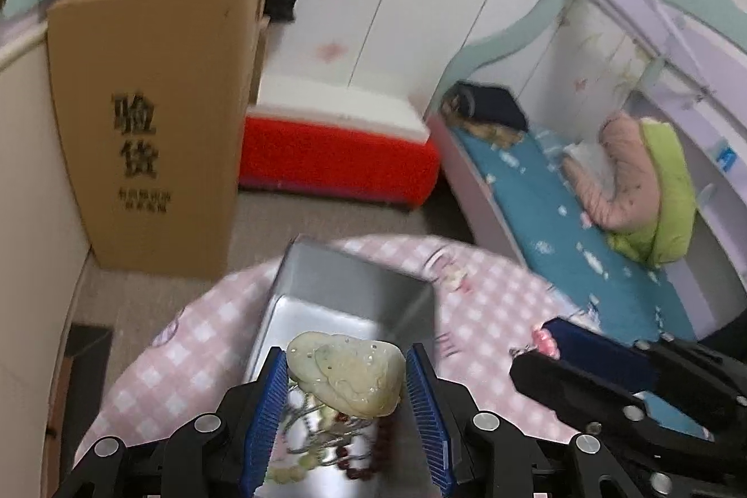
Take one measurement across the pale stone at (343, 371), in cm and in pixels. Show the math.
True size ≈ 2.8 cm
Edges: (336, 411), (350, 336)
Size in the image = √((350 - 336)² + (411 - 336)²) = 76 px
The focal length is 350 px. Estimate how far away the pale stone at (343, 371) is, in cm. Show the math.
Depth = focal length × true size / size in the image = 350 × 2.8 / 76 = 12.9 cm
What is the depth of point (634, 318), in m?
0.881
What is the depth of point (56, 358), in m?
0.684
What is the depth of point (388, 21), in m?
1.081
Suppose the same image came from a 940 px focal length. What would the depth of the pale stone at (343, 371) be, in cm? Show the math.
Depth = focal length × true size / size in the image = 940 × 2.8 / 76 = 34.6 cm
